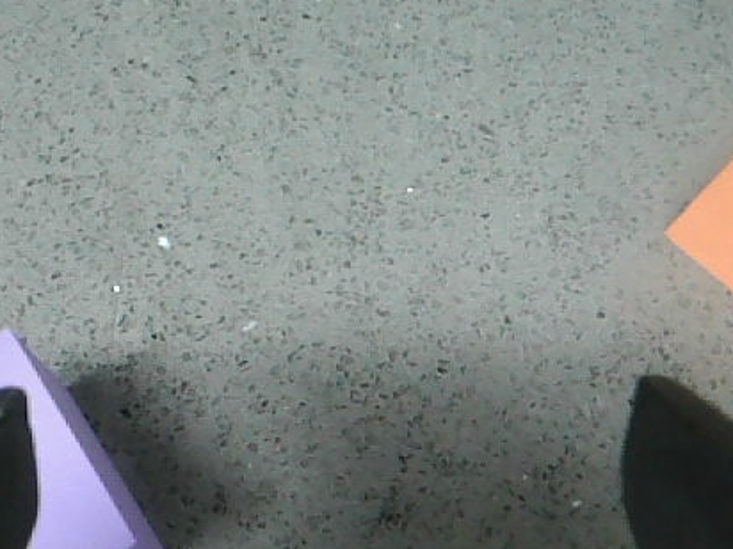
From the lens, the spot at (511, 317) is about 285 mm away.
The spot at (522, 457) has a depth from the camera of 270 mm.
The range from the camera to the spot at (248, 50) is 311 mm.
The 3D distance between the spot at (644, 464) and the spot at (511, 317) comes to 172 mm.
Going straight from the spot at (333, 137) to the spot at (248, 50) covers 47 mm.
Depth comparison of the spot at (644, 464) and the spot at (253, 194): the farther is the spot at (253, 194).
